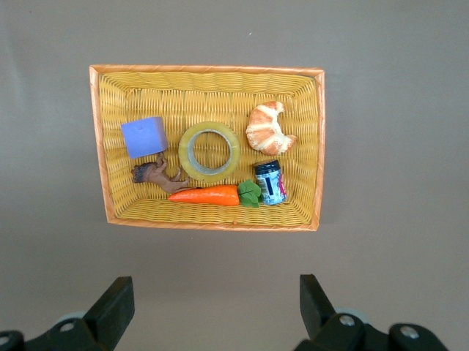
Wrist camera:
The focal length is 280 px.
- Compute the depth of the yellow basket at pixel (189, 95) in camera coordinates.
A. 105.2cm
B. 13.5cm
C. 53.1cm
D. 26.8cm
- C. 53.1cm
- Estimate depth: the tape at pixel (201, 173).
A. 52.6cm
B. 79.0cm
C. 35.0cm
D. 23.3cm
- A. 52.6cm
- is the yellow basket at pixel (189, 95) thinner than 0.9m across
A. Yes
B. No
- A. Yes
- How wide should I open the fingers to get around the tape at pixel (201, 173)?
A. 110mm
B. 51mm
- A. 110mm
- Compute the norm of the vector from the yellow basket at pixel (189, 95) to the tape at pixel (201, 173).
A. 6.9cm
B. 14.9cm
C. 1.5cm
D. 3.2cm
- B. 14.9cm
